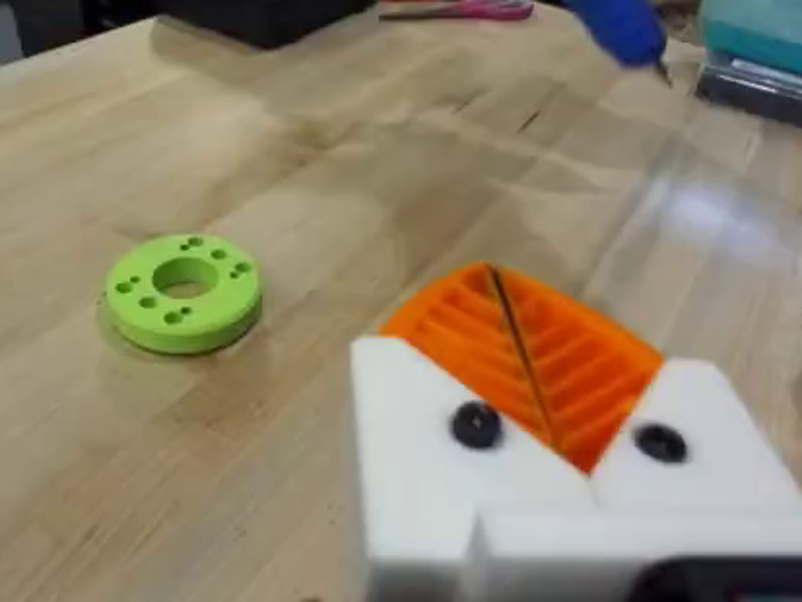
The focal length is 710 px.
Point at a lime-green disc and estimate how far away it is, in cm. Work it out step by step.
Pixel: (183, 292)
Edge pixels: (105, 295), (261, 295)
Size in the image = 261 - 105 = 156 px
Actual size ~ 8.6 cm
Depth = focal length * actual size / size in the image = 710 * 8.6 / 156 = 39.1 cm
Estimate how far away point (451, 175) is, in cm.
56.2
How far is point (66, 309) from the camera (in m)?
0.410
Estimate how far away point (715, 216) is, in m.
0.545
